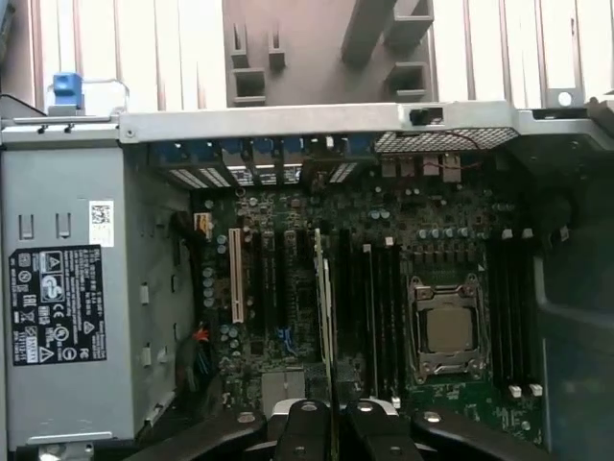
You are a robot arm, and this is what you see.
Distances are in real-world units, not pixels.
How much is the distance from the point at 219,332 to the point at 31,380?
16.0 centimeters

Give the pixel coordinates of the CPU socket. Don't guess: give "none" if it isn't shown.
446,327

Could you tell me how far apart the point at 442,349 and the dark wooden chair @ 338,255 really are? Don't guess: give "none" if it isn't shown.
none

In this picture, how far from the camera is the point at 414,50?
38.6 centimeters

